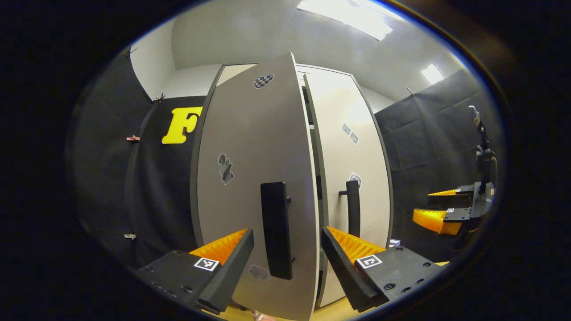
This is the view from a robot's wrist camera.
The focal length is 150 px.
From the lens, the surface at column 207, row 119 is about 12.7 inches away.
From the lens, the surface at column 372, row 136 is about 13.6 inches away.
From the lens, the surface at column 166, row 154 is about 24.7 inches away.
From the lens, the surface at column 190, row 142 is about 27.2 inches away.
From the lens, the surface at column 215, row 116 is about 11.9 inches away.
